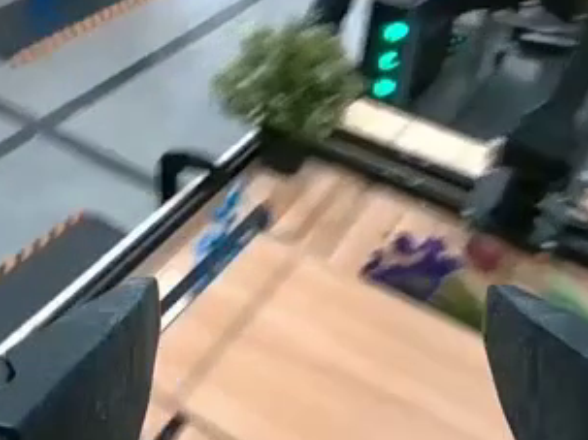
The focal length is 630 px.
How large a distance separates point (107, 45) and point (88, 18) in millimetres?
299

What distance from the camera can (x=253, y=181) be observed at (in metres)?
0.892

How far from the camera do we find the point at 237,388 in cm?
48.1

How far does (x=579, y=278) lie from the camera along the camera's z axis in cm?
80.5

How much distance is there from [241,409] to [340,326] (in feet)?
0.373

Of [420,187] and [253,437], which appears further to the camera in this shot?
[420,187]

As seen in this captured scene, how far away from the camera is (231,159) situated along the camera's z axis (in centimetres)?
87.9

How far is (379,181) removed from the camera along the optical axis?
913mm

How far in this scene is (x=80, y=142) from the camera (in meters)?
2.297

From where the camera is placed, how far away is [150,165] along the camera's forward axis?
87.97 inches

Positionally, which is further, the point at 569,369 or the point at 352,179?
the point at 352,179

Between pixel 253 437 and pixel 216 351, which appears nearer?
pixel 253 437

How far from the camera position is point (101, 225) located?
1.939m

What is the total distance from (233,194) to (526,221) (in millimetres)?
385

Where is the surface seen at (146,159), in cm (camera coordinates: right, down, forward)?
(-53.6, -21.8, 225.1)

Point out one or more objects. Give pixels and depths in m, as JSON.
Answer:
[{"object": "potted plant", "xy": [286, 72], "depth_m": 0.769}]

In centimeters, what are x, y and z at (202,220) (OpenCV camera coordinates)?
(-12.1, 0.0, 82.2)

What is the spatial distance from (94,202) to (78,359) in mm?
2101
